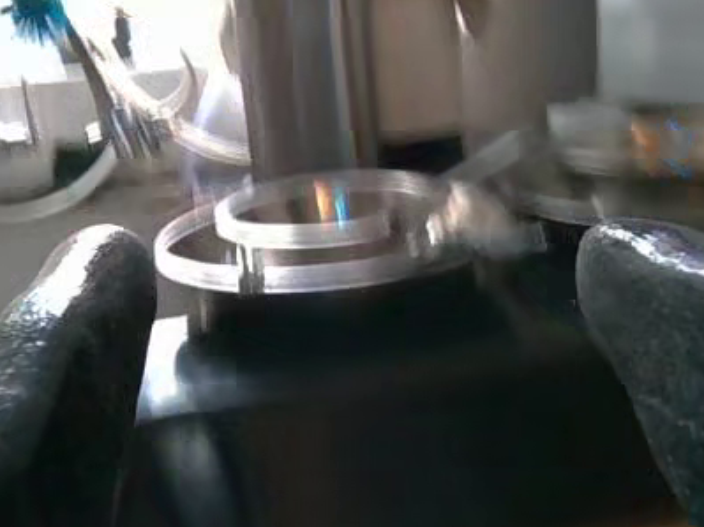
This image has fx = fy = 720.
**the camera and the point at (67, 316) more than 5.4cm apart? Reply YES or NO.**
YES

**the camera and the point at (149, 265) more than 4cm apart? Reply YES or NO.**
YES

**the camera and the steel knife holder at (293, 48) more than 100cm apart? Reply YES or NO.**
NO

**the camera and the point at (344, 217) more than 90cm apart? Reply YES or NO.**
NO

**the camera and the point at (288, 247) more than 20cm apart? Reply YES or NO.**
YES

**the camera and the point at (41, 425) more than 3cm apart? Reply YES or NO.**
YES

